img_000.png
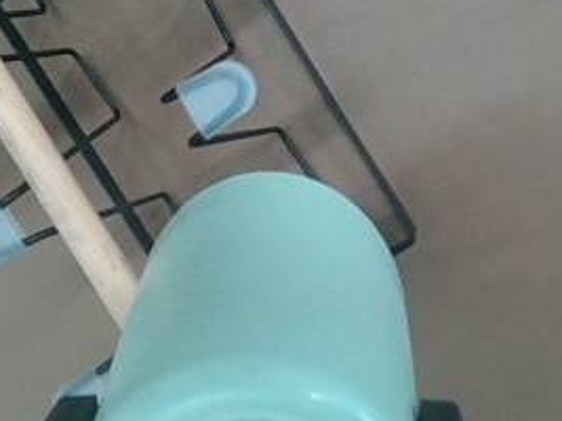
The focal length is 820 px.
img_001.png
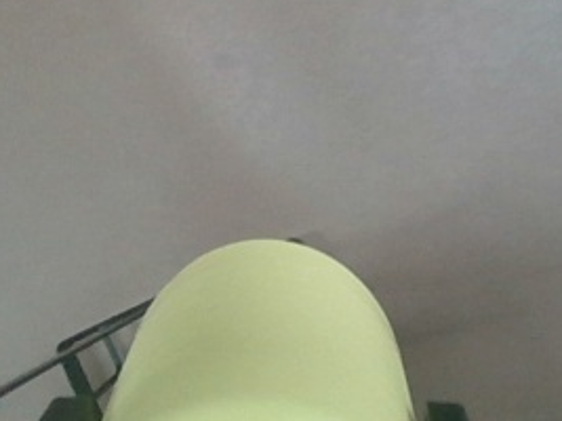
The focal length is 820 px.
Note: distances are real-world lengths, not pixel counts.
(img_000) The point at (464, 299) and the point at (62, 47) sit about 253 millimeters from each other.
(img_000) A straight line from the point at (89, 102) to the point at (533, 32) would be 235 millimeters long.
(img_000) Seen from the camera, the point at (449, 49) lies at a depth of 398 millimeters.
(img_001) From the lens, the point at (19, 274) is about 419 millimeters away.
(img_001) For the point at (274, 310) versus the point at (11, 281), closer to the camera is the point at (274, 310).
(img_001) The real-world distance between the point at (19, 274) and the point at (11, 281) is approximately 6 millimeters.
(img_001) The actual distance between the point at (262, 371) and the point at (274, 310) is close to 27 millimeters.
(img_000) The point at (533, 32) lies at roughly 388 millimeters from the camera.
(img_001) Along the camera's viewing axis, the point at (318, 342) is 152 millimeters out.
